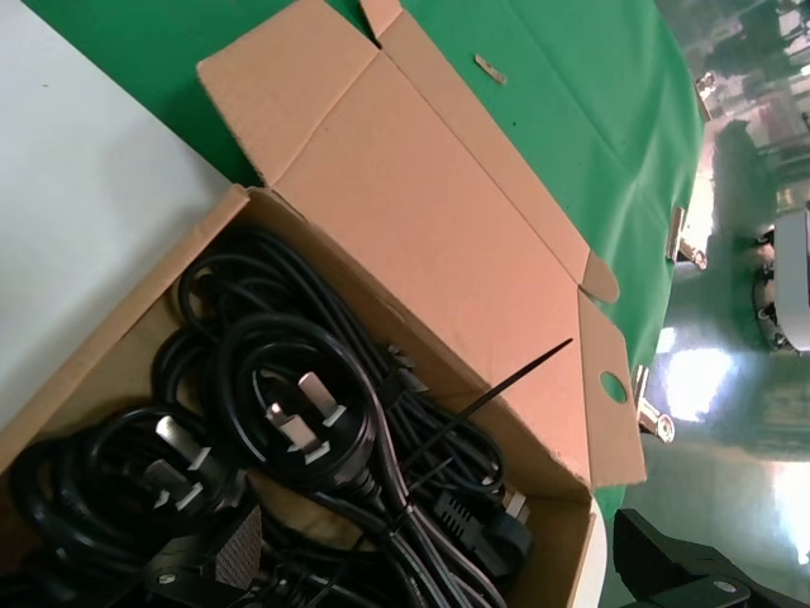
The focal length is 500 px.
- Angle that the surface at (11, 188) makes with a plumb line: 90 deg
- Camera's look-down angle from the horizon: 51 deg
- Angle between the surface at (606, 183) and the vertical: 89 deg
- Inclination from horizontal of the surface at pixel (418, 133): 17 deg
